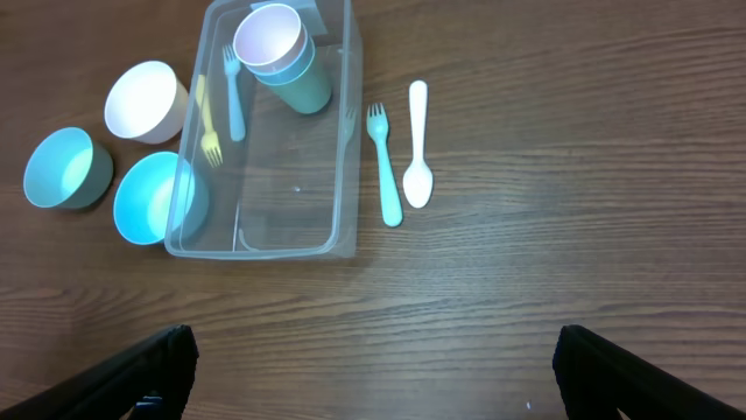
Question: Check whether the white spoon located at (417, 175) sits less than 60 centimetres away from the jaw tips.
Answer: yes

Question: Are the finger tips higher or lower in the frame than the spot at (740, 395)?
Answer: higher

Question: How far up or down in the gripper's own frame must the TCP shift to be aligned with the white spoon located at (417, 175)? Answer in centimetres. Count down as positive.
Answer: 7.2

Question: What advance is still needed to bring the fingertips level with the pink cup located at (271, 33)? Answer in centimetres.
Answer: 36.4

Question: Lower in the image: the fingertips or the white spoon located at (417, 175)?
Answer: the fingertips

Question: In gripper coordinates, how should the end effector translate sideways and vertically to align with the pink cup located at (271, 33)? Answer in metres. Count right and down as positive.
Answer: (-0.106, -0.075)

